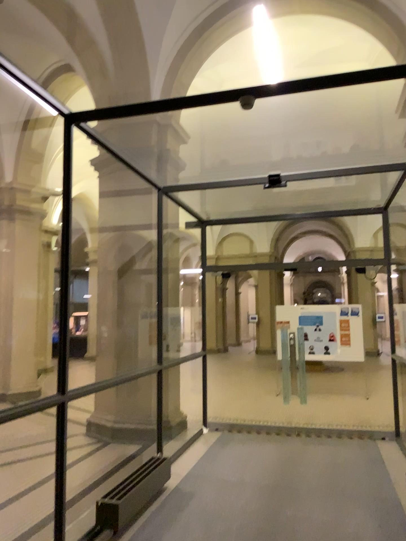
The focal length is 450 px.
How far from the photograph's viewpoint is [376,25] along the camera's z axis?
2418mm

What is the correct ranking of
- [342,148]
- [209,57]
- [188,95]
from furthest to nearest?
[342,148] > [188,95] > [209,57]

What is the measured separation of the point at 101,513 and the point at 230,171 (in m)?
3.20

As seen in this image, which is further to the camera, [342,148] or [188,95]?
[342,148]

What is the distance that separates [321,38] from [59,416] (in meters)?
2.90

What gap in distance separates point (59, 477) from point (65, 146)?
7.76 ft

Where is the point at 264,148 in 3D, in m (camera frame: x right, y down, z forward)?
(0.54, -1.02, 3.94)

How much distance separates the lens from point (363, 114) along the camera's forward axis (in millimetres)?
3480

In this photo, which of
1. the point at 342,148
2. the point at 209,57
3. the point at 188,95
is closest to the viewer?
the point at 209,57

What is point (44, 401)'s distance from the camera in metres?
2.96

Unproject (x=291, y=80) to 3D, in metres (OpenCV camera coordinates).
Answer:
(0.58, -1.19, 2.91)

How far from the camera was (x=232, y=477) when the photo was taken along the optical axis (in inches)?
183

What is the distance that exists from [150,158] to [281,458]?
3518mm

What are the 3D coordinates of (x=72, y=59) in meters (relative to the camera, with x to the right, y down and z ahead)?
(-0.76, -1.19, 2.61)

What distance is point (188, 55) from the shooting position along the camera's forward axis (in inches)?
109

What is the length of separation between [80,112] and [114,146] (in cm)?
59

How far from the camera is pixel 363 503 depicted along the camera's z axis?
13.4ft

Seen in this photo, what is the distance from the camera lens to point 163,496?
430 cm

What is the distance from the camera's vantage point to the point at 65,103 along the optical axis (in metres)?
3.23

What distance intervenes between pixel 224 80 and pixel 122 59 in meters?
0.68

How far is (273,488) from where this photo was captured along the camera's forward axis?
4.41 m

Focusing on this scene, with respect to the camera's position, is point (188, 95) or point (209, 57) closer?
point (209, 57)
